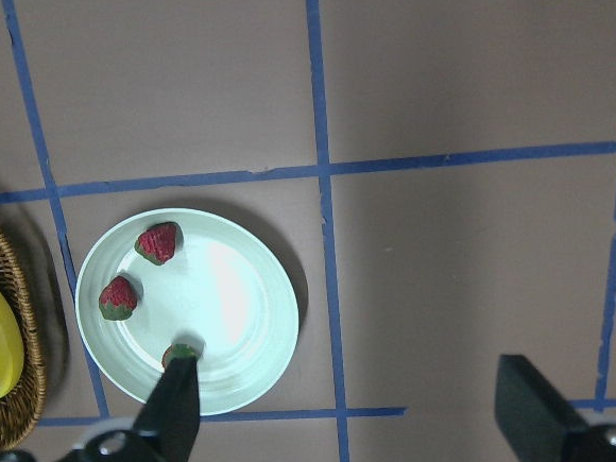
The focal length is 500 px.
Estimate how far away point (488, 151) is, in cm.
39.6
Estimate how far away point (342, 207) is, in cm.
41.8
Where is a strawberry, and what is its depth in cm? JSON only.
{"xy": [116, 298], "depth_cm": 42.5}
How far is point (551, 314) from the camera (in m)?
0.432
